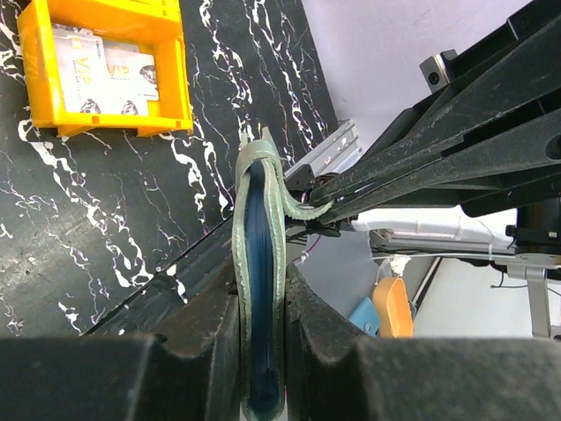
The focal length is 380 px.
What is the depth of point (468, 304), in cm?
297.5
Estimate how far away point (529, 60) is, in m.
0.119
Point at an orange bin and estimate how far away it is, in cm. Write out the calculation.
Position in the image: (139, 21)
Endpoints: (25, 67), (186, 65)
Size in the image = √((186 - 25)² + (67 - 65)²) = 161 px
Actual size ≈ 16.4 cm
Distance from the camera = focal length × actual size / size in the image = 380 × 16.4 / 161 = 38.7 cm
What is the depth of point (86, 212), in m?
0.406
